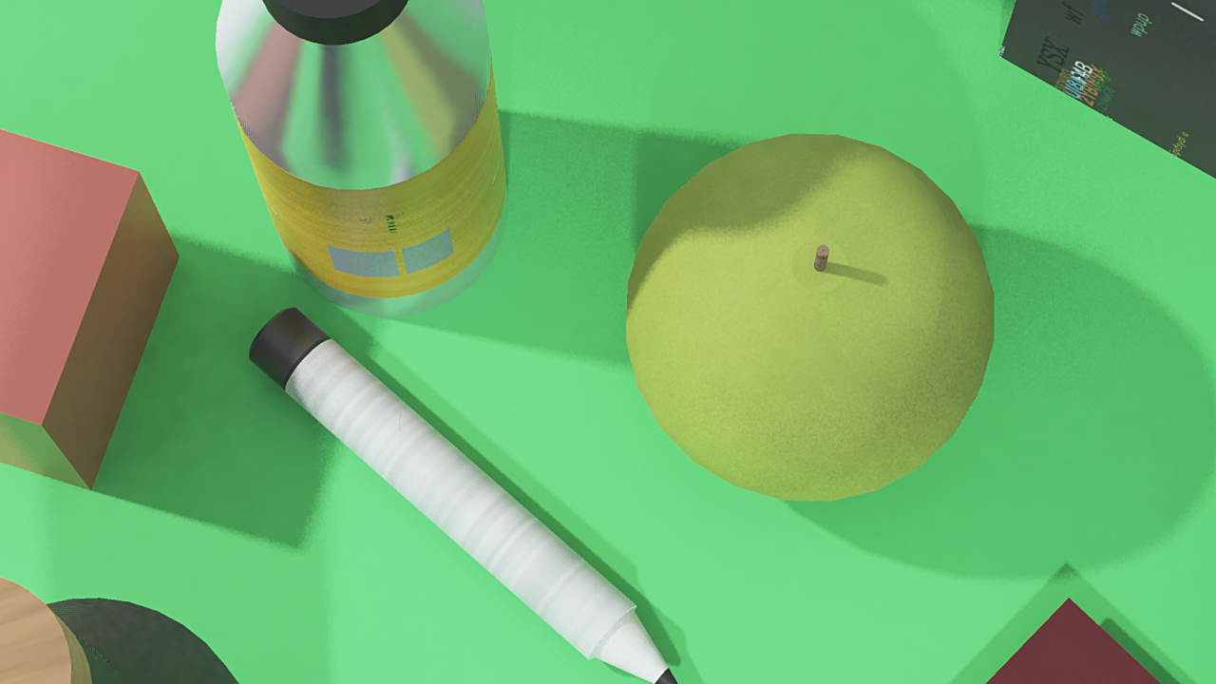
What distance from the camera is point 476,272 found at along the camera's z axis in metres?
0.67

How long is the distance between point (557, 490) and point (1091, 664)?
0.12 m

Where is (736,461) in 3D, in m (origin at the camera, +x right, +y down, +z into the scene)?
(0.027, 0.025, 0.612)

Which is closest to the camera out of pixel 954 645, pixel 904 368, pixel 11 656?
pixel 11 656

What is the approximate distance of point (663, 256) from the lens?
0.61 meters

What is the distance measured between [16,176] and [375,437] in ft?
0.32

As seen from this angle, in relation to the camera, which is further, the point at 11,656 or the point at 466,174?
the point at 466,174

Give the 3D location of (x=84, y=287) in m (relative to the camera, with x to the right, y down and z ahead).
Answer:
(-0.110, -0.011, 0.612)

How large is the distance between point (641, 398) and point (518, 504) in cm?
4.1

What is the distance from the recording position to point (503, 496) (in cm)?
64.5

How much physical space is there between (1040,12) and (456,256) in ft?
0.47

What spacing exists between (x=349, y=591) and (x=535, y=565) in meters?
0.04

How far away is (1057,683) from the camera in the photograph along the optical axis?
2.084 feet

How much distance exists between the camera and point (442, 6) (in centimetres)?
56.3

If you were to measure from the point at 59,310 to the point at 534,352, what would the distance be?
0.11m

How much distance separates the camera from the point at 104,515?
0.66 metres

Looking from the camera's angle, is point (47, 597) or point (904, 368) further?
point (47, 597)

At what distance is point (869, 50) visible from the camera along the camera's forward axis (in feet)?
2.26

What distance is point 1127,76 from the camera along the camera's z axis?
65.7 centimetres

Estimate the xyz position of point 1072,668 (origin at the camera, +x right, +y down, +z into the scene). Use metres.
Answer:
(0.101, 0.071, 0.636)

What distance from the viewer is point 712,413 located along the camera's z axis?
1.986 ft

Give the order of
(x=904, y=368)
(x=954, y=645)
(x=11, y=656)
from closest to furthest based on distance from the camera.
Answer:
(x=11, y=656)
(x=904, y=368)
(x=954, y=645)

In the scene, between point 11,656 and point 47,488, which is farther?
point 47,488
